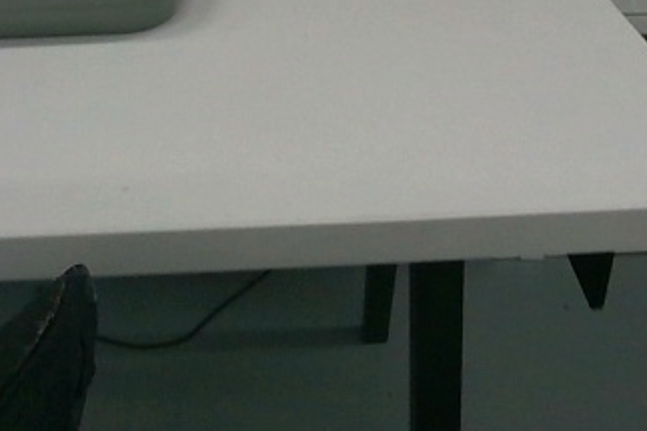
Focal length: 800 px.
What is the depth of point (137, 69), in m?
0.379
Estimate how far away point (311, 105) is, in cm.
35.1
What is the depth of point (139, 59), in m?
0.387
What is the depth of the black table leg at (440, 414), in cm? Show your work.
Actual span: about 3.9 cm
Opposite edges: (409, 414), (459, 414)
Apparent span = 459 - 409 = 50 px
Distance = focal length * actual span / apparent span = 800 * 3.9 / 50 = 62.4 cm
